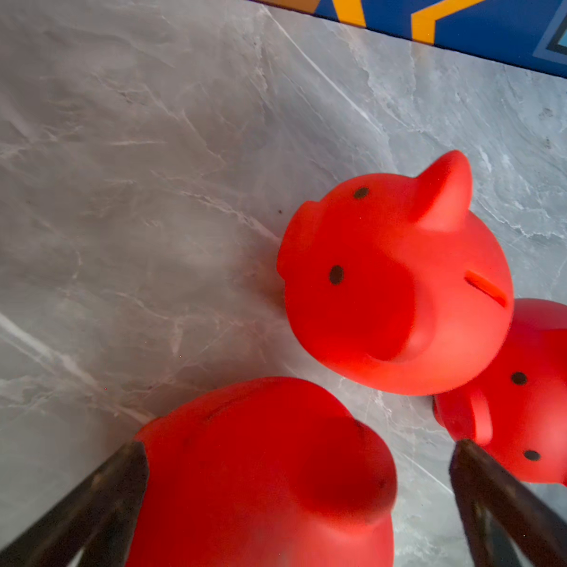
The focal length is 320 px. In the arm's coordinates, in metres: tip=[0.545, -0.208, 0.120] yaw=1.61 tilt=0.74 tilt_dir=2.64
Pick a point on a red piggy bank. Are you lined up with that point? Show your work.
Red piggy bank: pixel (395, 272)
Where the gripper would land if lowered straight down: (229, 397)
Error right in the image ~ 0.036 m
Error up in the image ~ 0.055 m
Image right, in the arm's axes = (cos(yaw), sin(yaw)) = (cos(1.61), sin(1.61)) = (-0.039, 0.999)
Image up, in the arm's axes = (-sin(yaw), cos(yaw)) = (-0.999, -0.039)
Move = error right * image right + error up * image up = 0.036 * (-0.039, 0.999) + 0.055 * (-0.999, -0.039) = (-0.056, 0.034) m
New position = tip + move = (0.545, -0.208) + (-0.056, 0.034) = (0.489, -0.174) m
Distance to move = sqrt((-0.056)**2 + 0.034**2) = 0.066 m
Lined up (within 0.02 m)? 0.066 >= 0.02, so no
